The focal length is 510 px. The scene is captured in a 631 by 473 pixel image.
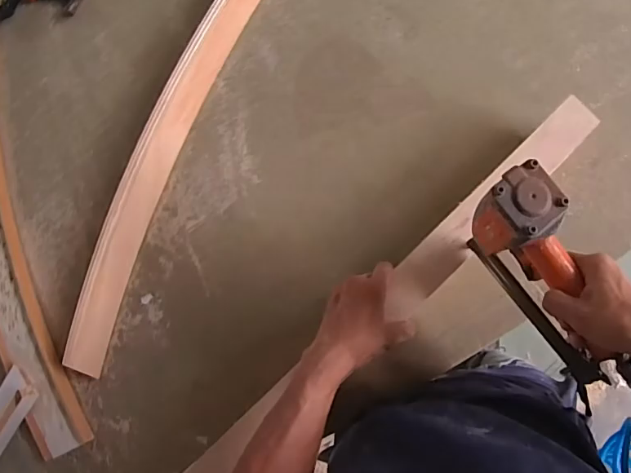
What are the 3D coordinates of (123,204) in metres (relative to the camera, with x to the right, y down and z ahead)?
(-0.272, -0.038, 0.672)

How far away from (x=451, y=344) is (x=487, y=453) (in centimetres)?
24.4

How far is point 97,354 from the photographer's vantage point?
0.688 m

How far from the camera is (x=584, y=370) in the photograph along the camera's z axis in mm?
471

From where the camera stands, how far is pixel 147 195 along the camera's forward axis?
2.259 ft

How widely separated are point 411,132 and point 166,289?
0.401 meters

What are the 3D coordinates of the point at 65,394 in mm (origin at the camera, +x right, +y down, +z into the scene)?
(-401, 244, 691)

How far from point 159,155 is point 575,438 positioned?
61.7 cm

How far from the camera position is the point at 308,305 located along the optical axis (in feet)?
2.126

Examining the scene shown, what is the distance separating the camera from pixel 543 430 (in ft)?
1.323

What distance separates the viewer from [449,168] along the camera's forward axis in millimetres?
629

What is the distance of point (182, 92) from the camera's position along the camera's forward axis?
2.244ft

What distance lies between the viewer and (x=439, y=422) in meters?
0.432

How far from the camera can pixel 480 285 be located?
0.617 metres

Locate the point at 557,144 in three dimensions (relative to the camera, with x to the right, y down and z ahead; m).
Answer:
(0.291, -0.111, 0.555)
